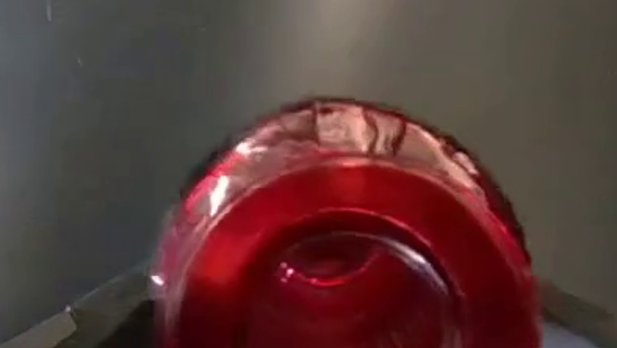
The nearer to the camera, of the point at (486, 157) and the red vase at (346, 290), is the red vase at (346, 290).
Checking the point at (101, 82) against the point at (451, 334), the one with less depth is the point at (451, 334).
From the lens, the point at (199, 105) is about 178 mm away.
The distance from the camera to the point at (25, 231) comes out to 178 mm.
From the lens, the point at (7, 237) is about 178 mm away.
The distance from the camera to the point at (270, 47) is 177 mm.
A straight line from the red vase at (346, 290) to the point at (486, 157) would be 110 mm long.
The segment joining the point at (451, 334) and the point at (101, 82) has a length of 150 mm.
